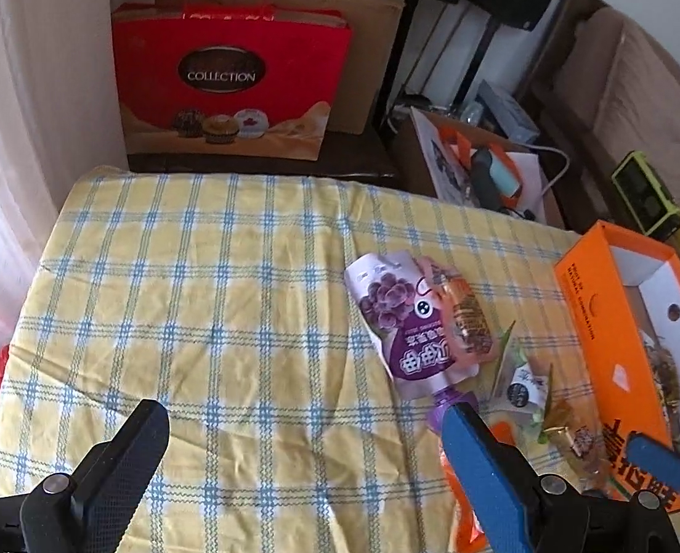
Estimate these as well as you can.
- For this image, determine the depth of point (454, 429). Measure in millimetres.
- 102 mm
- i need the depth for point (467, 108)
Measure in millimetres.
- 792 mm
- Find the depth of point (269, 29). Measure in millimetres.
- 399 mm
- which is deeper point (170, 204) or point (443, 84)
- point (443, 84)
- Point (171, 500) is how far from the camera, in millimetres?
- 156 mm
